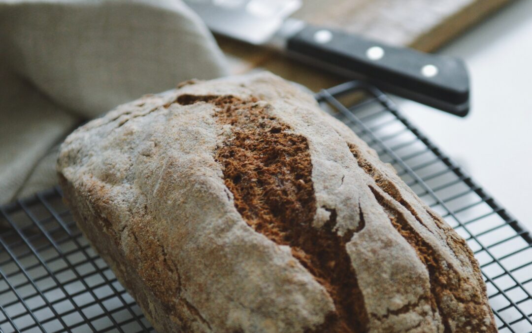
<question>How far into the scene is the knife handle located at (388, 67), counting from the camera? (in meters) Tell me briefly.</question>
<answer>0.543 m or so.</answer>
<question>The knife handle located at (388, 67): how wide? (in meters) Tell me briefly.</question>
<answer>Maybe 0.026 m.</answer>
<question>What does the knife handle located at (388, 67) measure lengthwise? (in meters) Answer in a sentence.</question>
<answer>It's about 0.110 m long.</answer>
